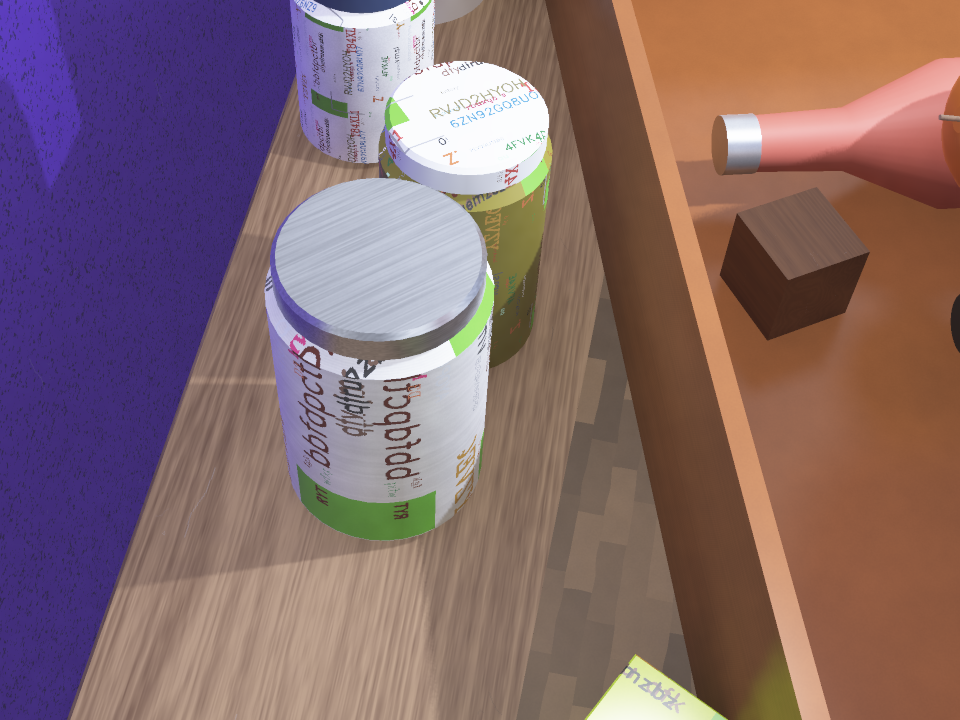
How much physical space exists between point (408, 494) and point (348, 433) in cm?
4.9

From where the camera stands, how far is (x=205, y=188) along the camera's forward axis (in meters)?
1.36

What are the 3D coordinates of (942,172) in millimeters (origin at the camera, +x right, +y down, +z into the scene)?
(228, -92, 661)

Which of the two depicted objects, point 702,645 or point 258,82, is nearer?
point 702,645

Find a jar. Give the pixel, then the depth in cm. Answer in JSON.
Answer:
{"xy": [381, 354], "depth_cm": 47.3}

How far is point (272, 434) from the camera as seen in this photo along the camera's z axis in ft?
2.00

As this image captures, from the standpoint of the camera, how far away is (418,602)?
1.844 ft

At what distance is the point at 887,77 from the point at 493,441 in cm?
34.0

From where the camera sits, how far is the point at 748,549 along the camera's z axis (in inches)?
17.97

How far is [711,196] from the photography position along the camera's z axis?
70.7 cm

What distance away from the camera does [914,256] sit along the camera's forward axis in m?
0.69

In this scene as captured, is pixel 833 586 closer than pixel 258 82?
Yes

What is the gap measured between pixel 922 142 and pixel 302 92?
31.1 cm

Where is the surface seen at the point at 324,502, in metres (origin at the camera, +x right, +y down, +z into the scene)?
(-0.065, 0.059, 0.561)

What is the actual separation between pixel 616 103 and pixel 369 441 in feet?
0.70

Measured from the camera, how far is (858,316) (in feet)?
2.17

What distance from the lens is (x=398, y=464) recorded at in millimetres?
525

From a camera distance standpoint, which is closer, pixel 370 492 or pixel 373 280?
pixel 373 280
